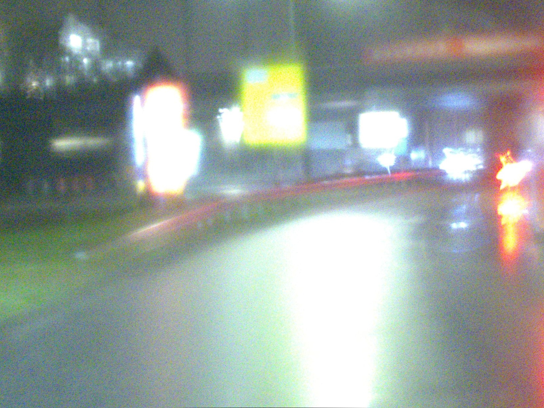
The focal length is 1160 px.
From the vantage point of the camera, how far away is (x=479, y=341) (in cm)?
1042

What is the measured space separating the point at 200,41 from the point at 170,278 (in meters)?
30.3

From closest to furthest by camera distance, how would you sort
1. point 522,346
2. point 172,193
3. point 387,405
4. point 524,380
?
point 387,405
point 524,380
point 522,346
point 172,193

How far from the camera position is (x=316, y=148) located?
45.9 m

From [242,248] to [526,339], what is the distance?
118ft

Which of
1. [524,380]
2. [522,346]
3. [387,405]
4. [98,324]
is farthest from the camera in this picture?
[98,324]

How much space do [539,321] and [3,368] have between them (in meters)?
5.57

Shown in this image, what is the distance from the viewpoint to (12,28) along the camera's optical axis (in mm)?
16123

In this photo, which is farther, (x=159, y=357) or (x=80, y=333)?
(x=80, y=333)

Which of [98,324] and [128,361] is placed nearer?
[128,361]

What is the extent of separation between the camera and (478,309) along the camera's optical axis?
41.6 feet

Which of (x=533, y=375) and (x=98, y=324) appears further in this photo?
(x=98, y=324)

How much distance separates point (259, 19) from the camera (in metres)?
45.8

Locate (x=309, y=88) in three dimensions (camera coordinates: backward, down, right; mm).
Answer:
(-45692, -4506, 1464)

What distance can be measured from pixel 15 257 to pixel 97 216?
1204 cm

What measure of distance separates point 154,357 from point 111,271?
6490mm

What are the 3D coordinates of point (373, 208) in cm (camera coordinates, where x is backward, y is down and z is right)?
(-4585, 17, 399)

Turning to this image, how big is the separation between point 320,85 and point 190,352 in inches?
1437

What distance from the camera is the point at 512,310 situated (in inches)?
500

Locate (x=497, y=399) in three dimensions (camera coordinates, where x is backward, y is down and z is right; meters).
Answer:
(-7.83, 1.30, 1.51)

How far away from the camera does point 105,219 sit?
2933 cm

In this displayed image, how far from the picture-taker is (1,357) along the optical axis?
30.8 feet

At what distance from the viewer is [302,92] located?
1802 inches
